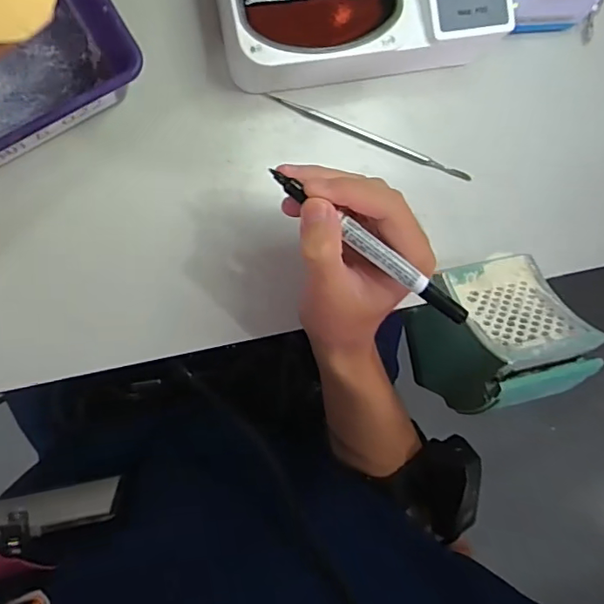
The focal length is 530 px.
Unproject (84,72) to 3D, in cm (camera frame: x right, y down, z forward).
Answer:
(-15.1, -15.9, 34.6)

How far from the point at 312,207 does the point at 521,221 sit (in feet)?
2.959

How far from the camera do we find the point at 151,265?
1.233 ft

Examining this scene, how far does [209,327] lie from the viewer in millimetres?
384

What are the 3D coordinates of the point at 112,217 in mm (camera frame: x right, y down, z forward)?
(-134, -60, 365)

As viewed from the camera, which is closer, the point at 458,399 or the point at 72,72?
the point at 72,72

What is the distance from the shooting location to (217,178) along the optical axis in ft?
1.214

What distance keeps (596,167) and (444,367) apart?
592mm

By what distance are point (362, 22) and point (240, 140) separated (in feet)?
0.375

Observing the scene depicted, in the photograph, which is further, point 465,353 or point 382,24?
point 465,353

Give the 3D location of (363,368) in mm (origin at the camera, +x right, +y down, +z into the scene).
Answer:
(40, 43, 369)

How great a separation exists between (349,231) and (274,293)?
103mm

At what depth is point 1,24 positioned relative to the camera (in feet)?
0.726

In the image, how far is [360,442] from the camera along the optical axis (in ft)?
1.328

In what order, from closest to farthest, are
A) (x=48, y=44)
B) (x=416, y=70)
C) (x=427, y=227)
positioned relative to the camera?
(x=48, y=44), (x=416, y=70), (x=427, y=227)

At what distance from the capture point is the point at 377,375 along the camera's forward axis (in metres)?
0.379

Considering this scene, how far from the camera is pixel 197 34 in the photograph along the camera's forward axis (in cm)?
36.9

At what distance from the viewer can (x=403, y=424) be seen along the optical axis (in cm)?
41.7

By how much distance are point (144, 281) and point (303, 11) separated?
21.8 centimetres

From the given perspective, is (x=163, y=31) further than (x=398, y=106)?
No

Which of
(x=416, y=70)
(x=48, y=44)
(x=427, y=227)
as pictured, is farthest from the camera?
(x=427, y=227)

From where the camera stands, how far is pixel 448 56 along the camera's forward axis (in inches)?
15.01

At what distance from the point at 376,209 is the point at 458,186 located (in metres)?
0.167
